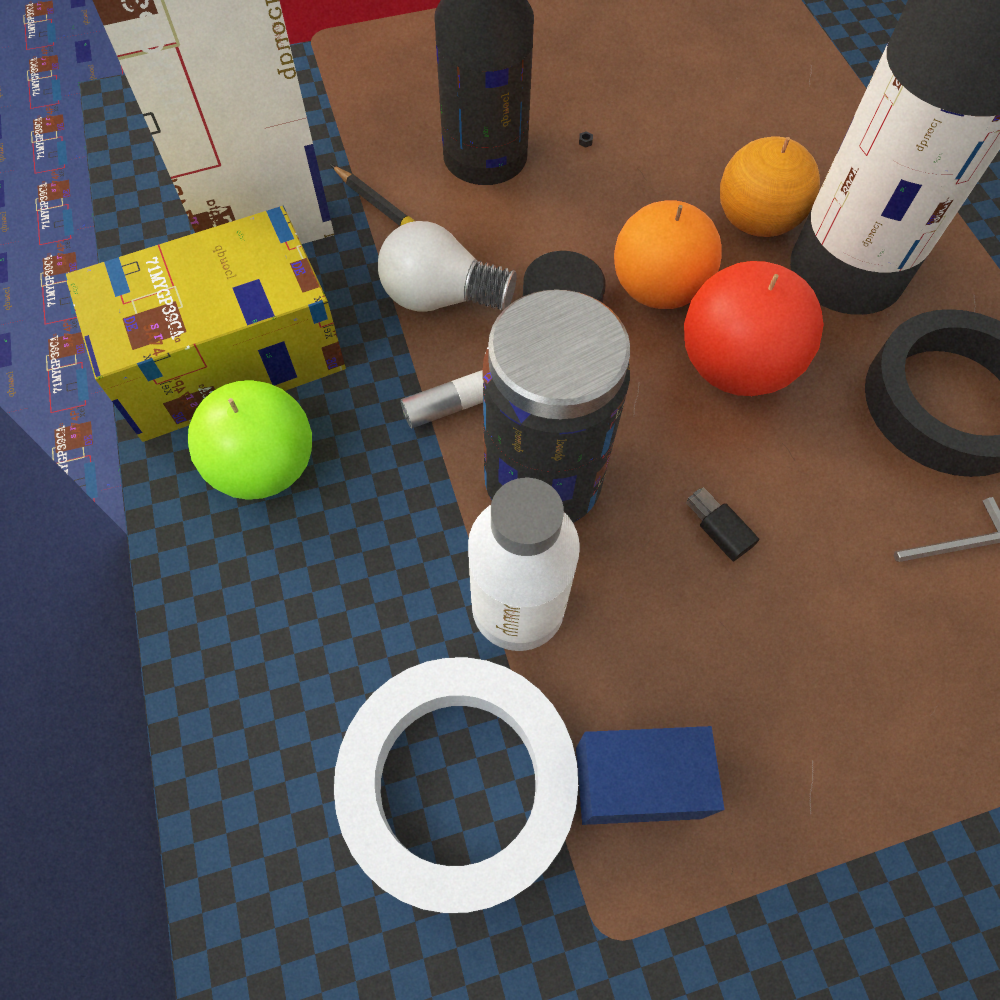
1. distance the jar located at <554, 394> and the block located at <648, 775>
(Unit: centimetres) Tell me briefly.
About 17.3 cm apart.
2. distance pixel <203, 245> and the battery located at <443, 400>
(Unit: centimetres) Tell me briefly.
About 16.1 cm apart.
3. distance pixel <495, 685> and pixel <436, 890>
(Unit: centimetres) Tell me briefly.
About 9.4 cm apart.
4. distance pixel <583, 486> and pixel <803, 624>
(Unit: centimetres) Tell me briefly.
About 14.2 cm apart.
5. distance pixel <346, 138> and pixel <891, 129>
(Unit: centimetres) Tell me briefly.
About 36.6 cm apart.
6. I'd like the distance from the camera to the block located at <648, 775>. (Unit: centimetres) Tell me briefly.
36.6 cm, roughly.
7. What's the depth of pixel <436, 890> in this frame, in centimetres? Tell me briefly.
Looks like 36.3 cm.
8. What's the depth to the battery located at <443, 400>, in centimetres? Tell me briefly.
It's roughly 48.3 cm from the lens.
